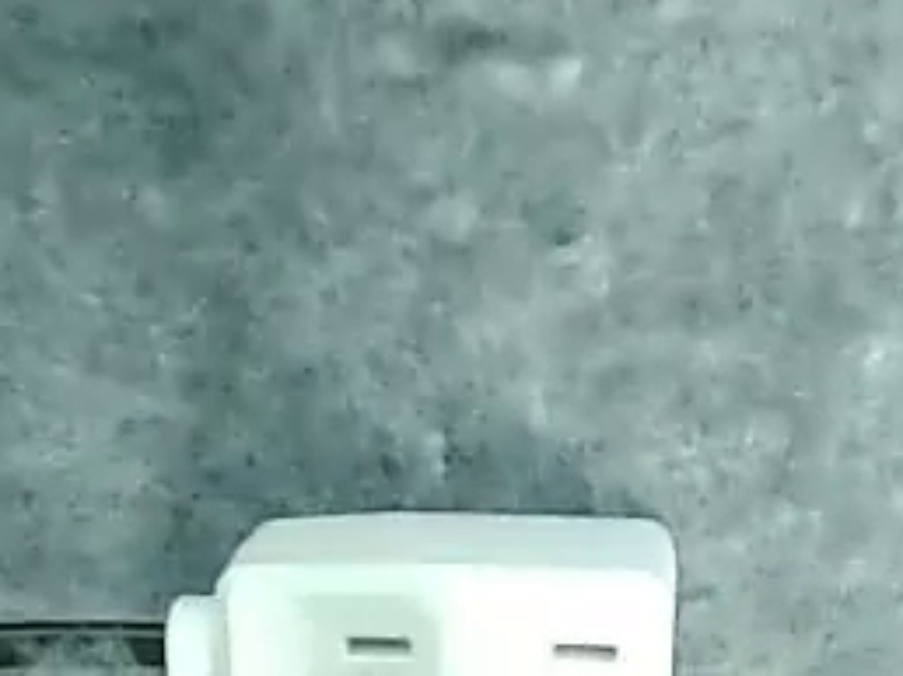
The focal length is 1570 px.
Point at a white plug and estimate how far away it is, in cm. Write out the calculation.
Position in the image: (348, 625)
Edges: (166, 657), (673, 649)
Size in the image = √((673 − 166)² + (657 − 649)²) = 507 px
True size ≈ 5.7 cm
Distance from the camera = focal length × true size ÷ size in the image = 1570 × 5.7 ÷ 507 = 17.7 cm
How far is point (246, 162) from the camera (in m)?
0.171
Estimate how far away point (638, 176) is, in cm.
16.9
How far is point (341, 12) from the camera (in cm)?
16.6
